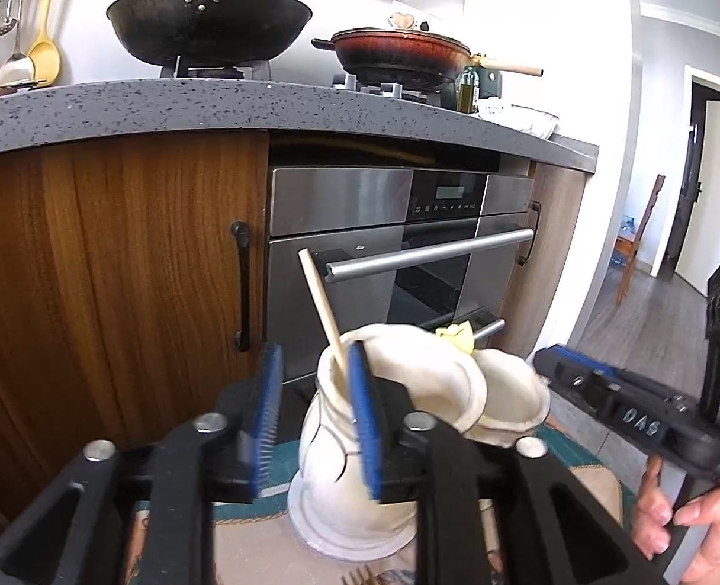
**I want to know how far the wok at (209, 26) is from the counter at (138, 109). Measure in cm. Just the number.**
28.0

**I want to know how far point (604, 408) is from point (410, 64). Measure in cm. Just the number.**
70.2

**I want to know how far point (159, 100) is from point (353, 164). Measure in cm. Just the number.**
23.5

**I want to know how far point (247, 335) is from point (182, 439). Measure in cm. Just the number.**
32.8

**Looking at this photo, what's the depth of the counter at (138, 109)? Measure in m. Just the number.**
0.210

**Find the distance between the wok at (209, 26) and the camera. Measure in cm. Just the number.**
37.0

